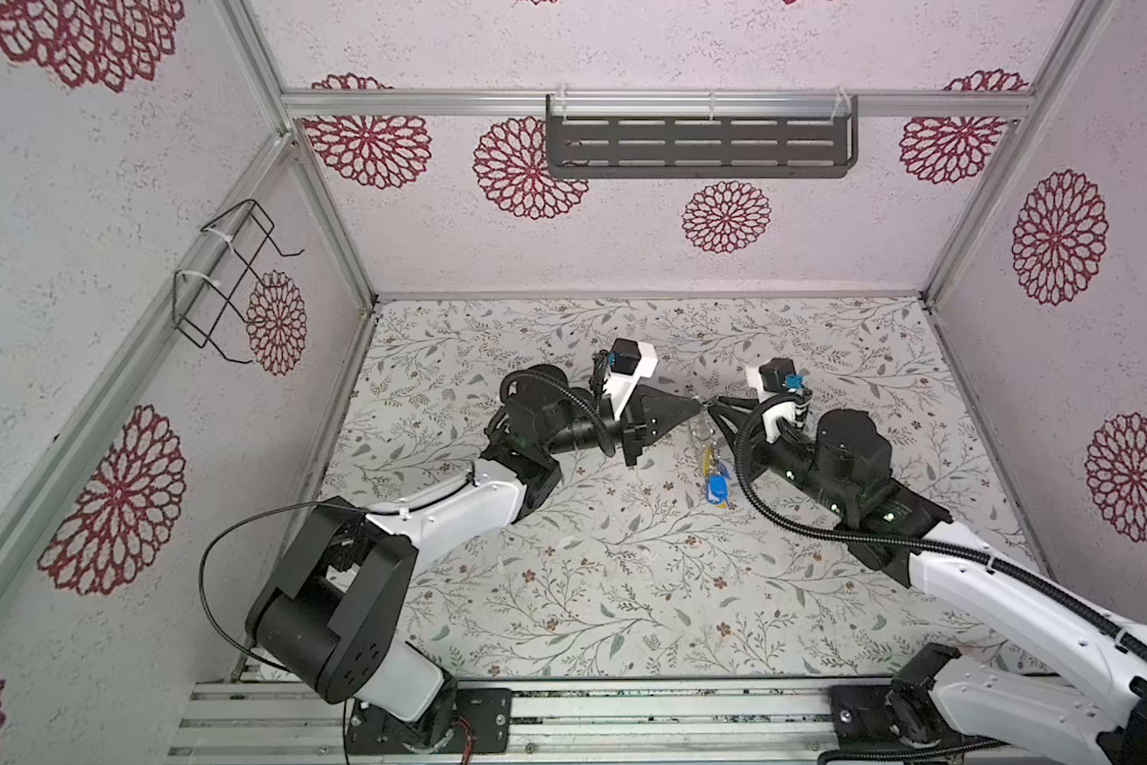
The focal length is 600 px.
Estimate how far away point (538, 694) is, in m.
0.786
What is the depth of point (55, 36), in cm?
58.7
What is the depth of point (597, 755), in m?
0.734
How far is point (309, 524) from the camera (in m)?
0.473
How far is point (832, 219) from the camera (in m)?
1.152
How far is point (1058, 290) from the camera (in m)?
0.941
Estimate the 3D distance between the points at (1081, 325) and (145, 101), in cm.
128.2
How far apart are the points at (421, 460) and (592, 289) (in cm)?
49.2
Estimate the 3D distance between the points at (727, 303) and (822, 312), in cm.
19.1
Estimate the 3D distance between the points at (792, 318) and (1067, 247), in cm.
45.7
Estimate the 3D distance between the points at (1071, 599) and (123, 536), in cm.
94.2
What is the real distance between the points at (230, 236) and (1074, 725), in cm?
106.0
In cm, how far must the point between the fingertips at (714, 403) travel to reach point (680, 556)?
27.3
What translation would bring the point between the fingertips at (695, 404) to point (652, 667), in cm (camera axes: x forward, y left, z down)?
5.8, 5.1, 35.5
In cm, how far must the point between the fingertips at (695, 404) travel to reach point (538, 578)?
36.7
